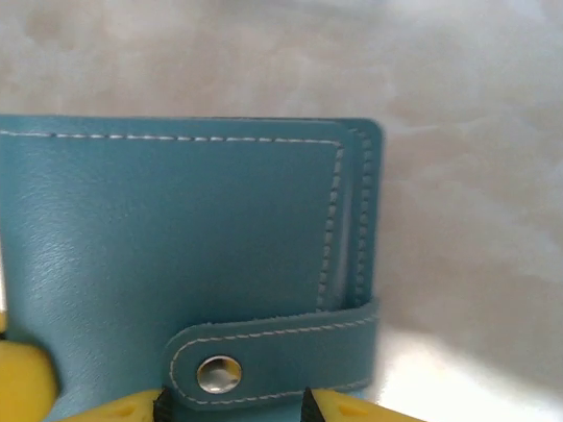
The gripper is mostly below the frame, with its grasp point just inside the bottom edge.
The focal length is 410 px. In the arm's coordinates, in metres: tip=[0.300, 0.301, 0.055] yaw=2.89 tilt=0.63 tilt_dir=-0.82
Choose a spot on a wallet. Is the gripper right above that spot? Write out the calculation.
Wallet: pixel (189, 255)
Spot straight below the gripper: (237, 409)
Offset right in the picture ~ -0.006 m
Offset up in the picture ~ 0.036 m
Picture right, in the arm's axes = (cos(yaw), sin(yaw)) = (cos(2.89), sin(2.89)) = (-0.969, 0.249)
Picture up, in the arm's axes = (-sin(yaw), cos(yaw)) = (-0.249, -0.969)
Move = offset right * picture right + offset up * picture up = -0.006 * (-0.969, 0.249) + 0.036 * (-0.249, -0.969) = (-0.003, -0.036) m
New position = tip + move = (0.300, 0.301) + (-0.003, -0.036) = (0.297, 0.265) m
Length of the move = sqrt((-0.003)**2 + (-0.036)**2) = 0.036 m
Lined up (within 0.02 m)? 0.036 >= 0.02, so no
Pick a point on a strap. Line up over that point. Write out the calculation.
Strap: pixel (316, 349)
Spot straight below the gripper: (237, 409)
Offset right in the picture ~ 0.014 m
Offset up in the picture ~ 0.014 m
Picture right, in the arm's axes = (cos(yaw), sin(yaw)) = (cos(2.89), sin(2.89)) = (-0.969, 0.249)
Picture up, in the arm's axes = (-sin(yaw), cos(yaw)) = (-0.249, -0.969)
Move = offset right * picture right + offset up * picture up = 0.014 * (-0.969, 0.249) + 0.014 * (-0.249, -0.969) = (-0.017, -0.010) m
New position = tip + move = (0.300, 0.301) + (-0.017, -0.010) = (0.283, 0.291) m
Length of the move = sqrt((-0.017)**2 + (-0.010)**2) = 0.01972 m
Lined up to begin with (within 0.02 m)? 0.01972 < 0.02, so yes
